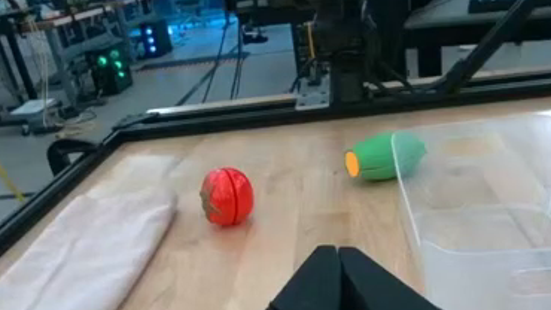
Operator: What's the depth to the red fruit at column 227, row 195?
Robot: 44.4 centimeters
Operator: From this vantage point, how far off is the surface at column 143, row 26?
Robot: 522.0 centimeters
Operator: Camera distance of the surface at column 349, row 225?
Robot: 43.2 centimeters
